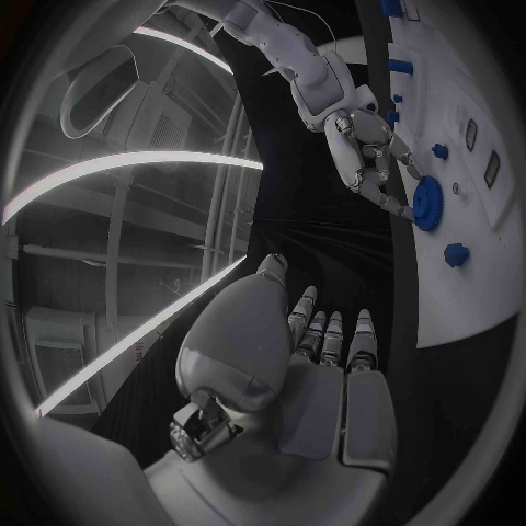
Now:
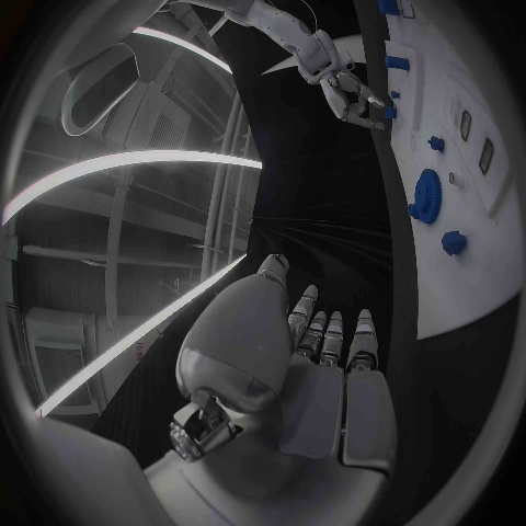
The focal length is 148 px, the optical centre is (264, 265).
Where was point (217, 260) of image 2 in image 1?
[217, 261]
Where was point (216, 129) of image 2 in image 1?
[217, 130]
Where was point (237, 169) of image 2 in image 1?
[238, 170]
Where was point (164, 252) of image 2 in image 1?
[165, 252]
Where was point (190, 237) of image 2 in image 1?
[190, 237]
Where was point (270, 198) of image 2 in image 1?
[270, 200]
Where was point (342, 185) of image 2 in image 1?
[343, 187]
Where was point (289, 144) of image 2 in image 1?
[290, 145]
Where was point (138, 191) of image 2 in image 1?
[139, 191]
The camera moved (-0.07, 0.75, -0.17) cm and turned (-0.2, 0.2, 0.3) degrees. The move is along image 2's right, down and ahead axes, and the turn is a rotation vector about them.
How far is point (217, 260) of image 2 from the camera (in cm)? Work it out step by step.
Same point in image 1: (217, 261)
Lens distortion: small
Corrected for the turn = (217, 261) rotated by (0.2, -0.2, -0.3) degrees = (216, 261)
Shift in x = 216 - 217 = -1 px, too small to triangulate
Depth ≈ 234.1 cm
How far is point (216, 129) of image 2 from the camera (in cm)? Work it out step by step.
Same point in image 1: (217, 130)
Lens distortion: too large to triangulate
Depth ≈ 235.4 cm
